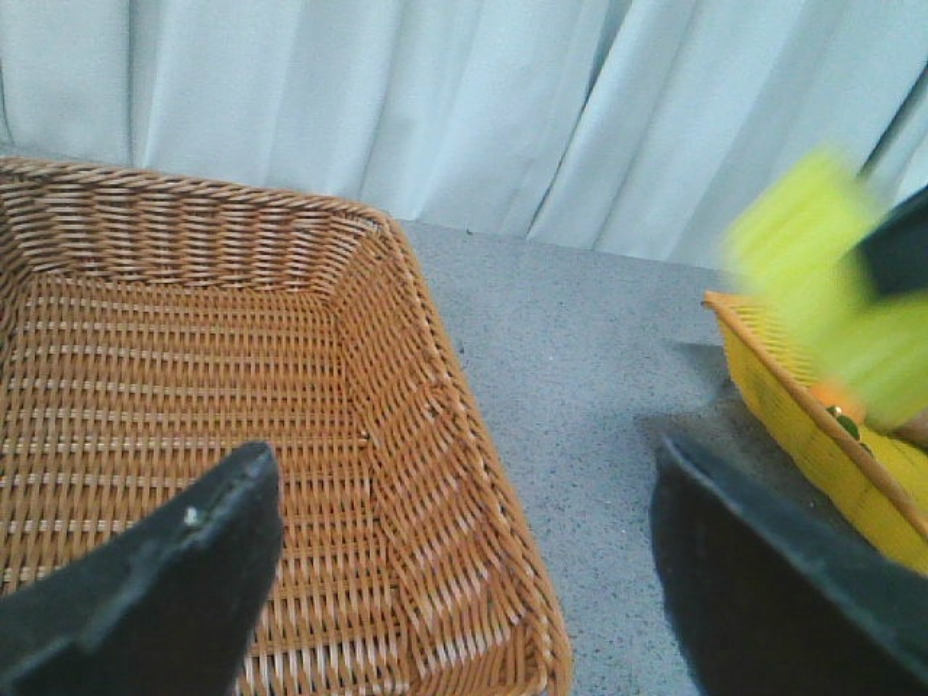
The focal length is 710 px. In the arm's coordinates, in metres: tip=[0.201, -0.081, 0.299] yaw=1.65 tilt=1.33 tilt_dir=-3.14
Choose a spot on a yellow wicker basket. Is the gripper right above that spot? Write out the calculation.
Yellow wicker basket: at (877, 489)
Where the gripper would land: below the image
Gap right in the image ≈ 0.286 m
Gap up in the image ≈ 0.195 m
Image right, in the arm's axes = (cos(yaw), sin(yaw)) = (cos(1.65), sin(1.65)) = (-0.079, 0.997)
Image up, in the arm's axes = (-sin(yaw), cos(yaw)) = (-0.997, -0.079)
Move = gap right * image right + gap up * image up = 0.286 * (-0.079, 0.997) + 0.195 * (-0.997, -0.079) = (-0.217, 0.270) m
New position = tip + move = (0.201, -0.081) + (-0.217, 0.270) = (-0.016, 0.189) m
Distance to move = sqrt((-0.217)^2 + 0.270^2) = 0.346 m
Lined up (within 0.02 m)? 0.346 >= 0.02, so no
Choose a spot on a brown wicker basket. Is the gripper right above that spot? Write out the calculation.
Brown wicker basket: at (189, 318)
Where the gripper would land: below the image
Gap right in the image ≈ -0.099 m
Gap up in the image ≈ 0.260 m
Image right, in the arm's axes = (cos(yaw), sin(yaw)) = (cos(1.65), sin(1.65)) = (-0.079, 0.997)
Image up, in the arm's axes = (-sin(yaw), cos(yaw)) = (-0.997, -0.079)
Move = gap right * image right + gap up * image up = -0.099 * (-0.079, 0.997) + 0.260 * (-0.997, -0.079) = (-0.251, -0.119) m
New position = tip + move = (0.201, -0.081) + (-0.251, -0.119) = (-0.050, -0.200) m
Distance to move = sqrt((-0.251)^2 + (-0.119)^2) = 0.278 m
Lined up (within 0.02 m)? 0.278 >= 0.02, so no
